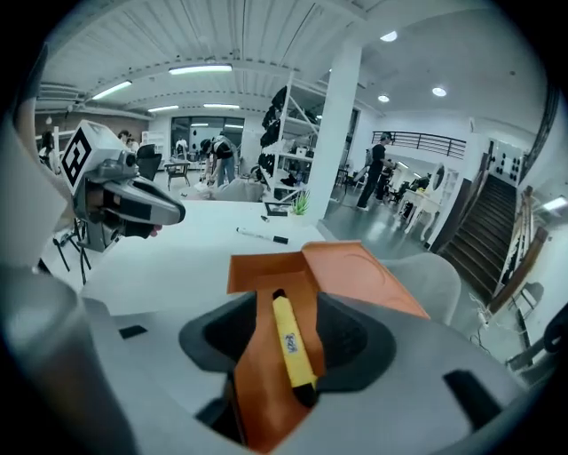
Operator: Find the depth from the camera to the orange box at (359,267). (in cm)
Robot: Depth: 20.9 cm.
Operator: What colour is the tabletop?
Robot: The tabletop is white.
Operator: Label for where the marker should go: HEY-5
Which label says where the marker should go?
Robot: HEY-5
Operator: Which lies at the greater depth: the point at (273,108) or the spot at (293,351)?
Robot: It would be the point at (273,108).
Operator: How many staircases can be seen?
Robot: There is one staircase.
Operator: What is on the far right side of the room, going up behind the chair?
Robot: It is a staircase with dark steps.
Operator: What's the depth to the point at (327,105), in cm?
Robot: The depth is 117.4 cm.
